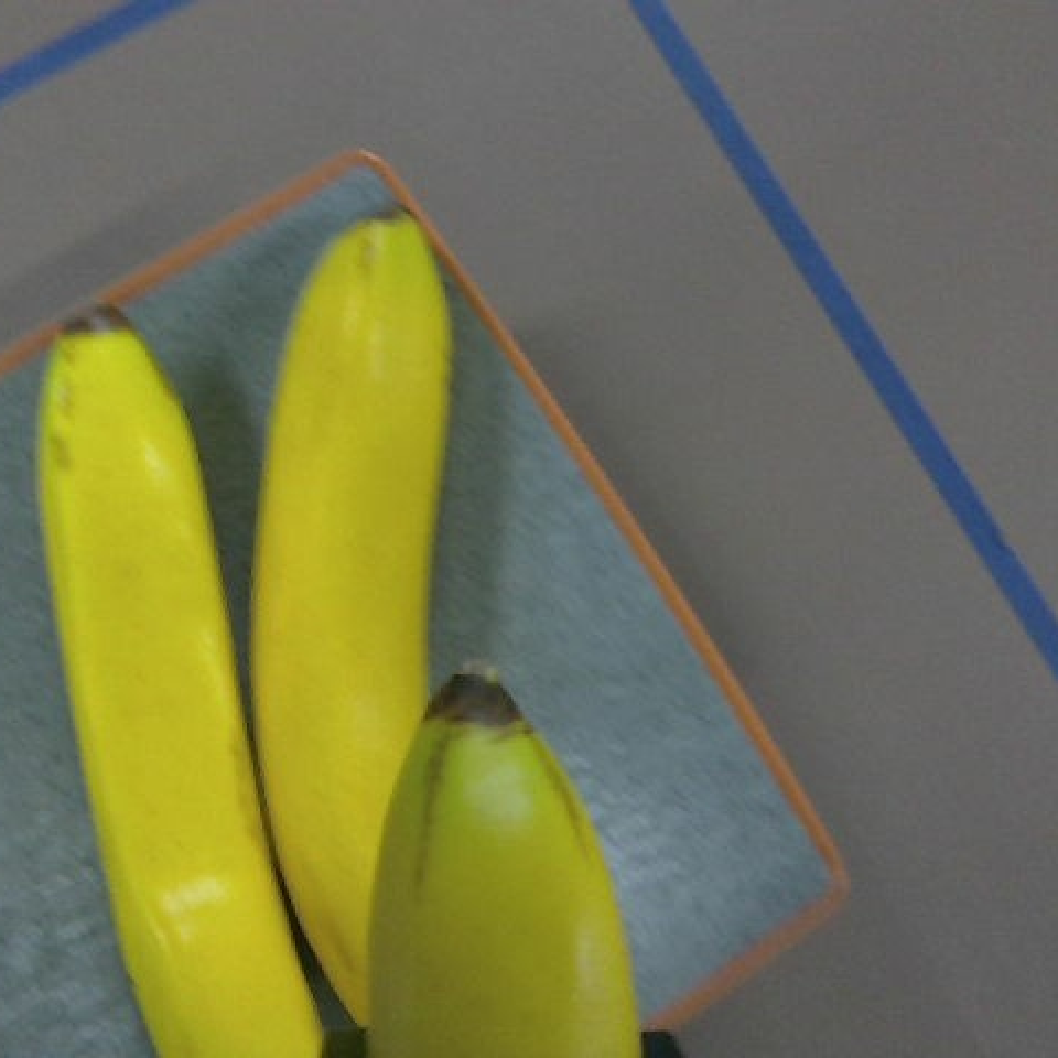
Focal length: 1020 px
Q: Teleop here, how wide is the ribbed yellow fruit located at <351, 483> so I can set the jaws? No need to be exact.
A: Around 4 cm.
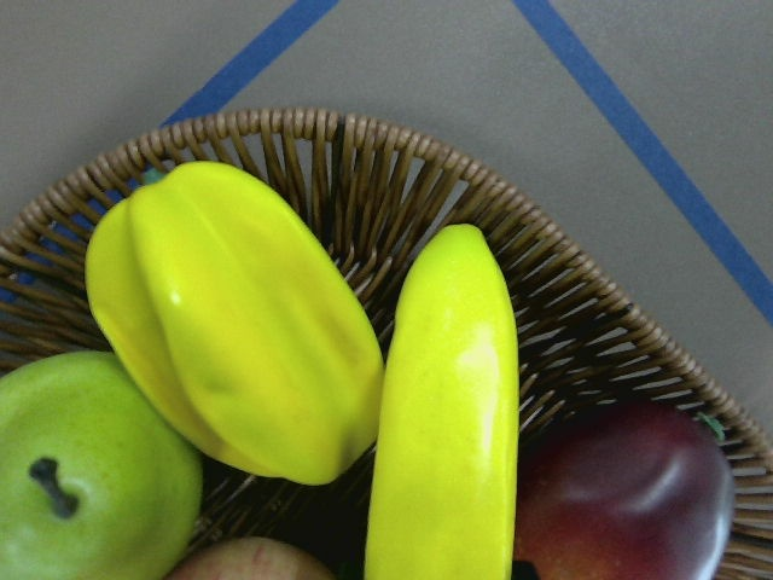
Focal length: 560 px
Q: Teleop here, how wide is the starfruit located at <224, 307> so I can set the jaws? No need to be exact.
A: Around 6 cm.
